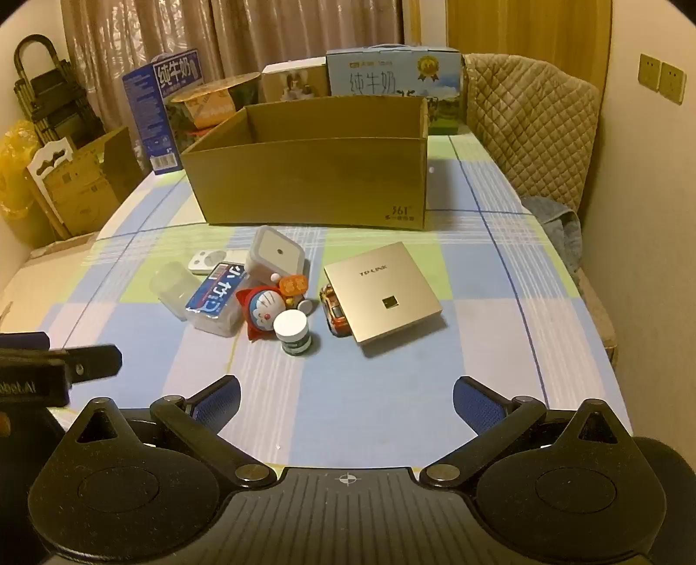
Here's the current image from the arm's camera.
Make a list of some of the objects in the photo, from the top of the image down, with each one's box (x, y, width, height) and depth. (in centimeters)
1. blue milk carton box: [327, 45, 135, 89], 52.3 cm
2. blue milk carton box: [123, 49, 81, 125], 48.3 cm
3. beige quilted chair: [465, 54, 152, 310], 63.7 cm
4. brown cardboard box: [261, 56, 69, 46], 53.3 cm
5. brown cardboard box: [182, 96, 246, 133], 35.2 cm
6. brown cardboard box: [44, 127, 100, 109], 96.5 cm
7. gold square router box: [325, 242, 117, 102], 30.0 cm
8. white remote control: [188, 249, 60, 26], 39.3 cm
9. clear plastic cup: [149, 262, 52, 59], 37.1 cm
10. orange toy figure: [278, 275, 34, 39], 31.6 cm
11. red toy car: [319, 284, 33, 53], 30.3 cm

